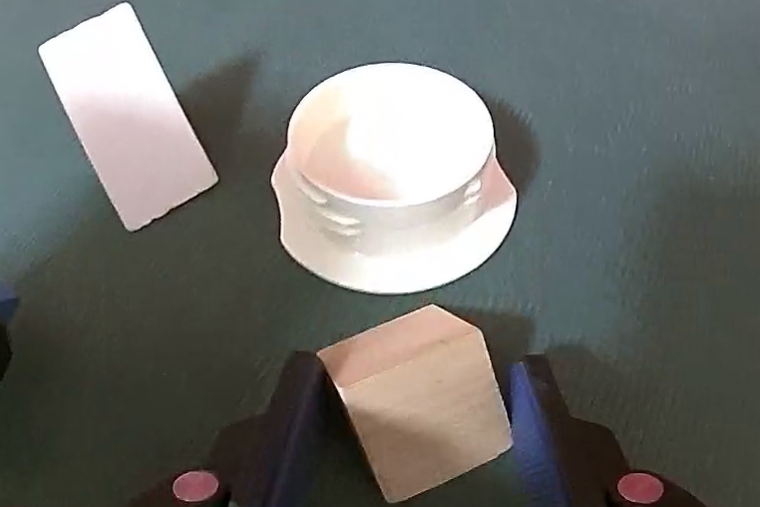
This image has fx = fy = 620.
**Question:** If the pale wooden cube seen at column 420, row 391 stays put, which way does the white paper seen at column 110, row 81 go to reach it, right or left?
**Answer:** right

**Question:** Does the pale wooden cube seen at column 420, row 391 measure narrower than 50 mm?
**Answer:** Yes.

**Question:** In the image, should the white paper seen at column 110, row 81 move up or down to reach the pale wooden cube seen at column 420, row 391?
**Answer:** down

